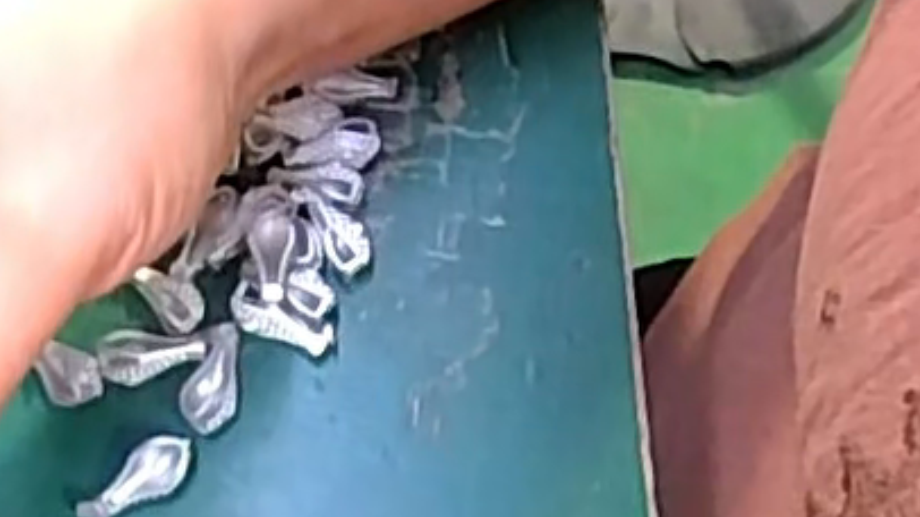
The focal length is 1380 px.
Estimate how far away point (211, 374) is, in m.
0.268
